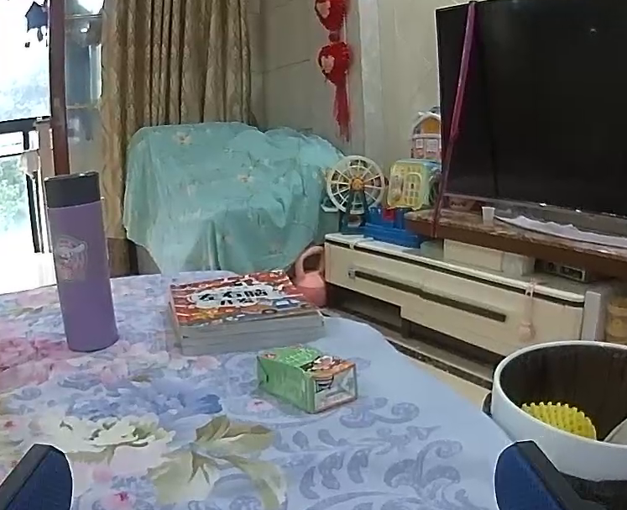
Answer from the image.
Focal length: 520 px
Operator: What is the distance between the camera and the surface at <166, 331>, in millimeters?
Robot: 556mm
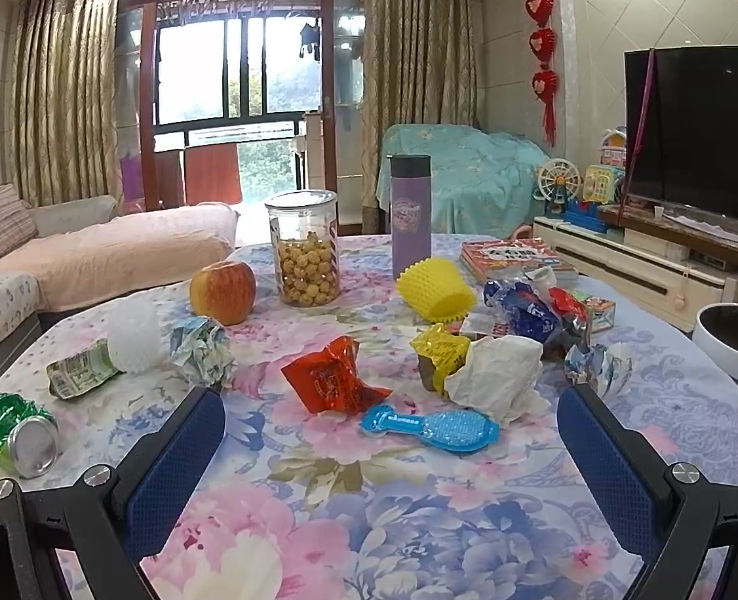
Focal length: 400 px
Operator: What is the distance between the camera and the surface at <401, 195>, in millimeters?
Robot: 570mm
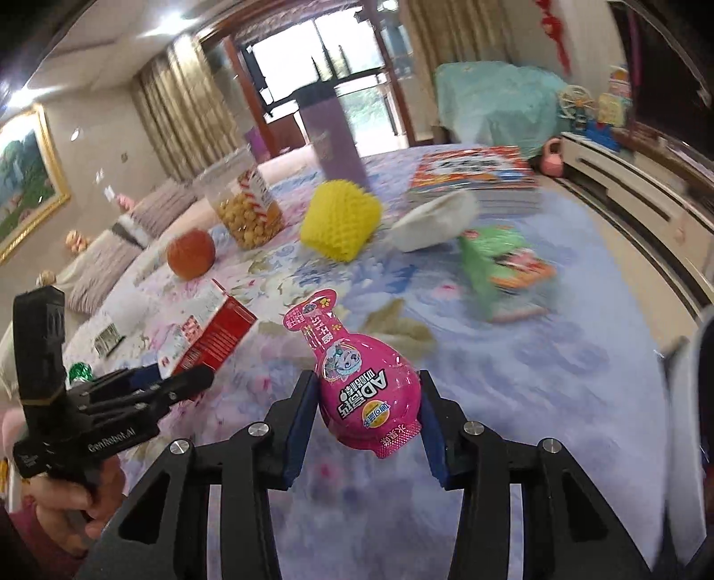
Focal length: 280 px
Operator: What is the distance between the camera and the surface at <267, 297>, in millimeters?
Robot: 265mm
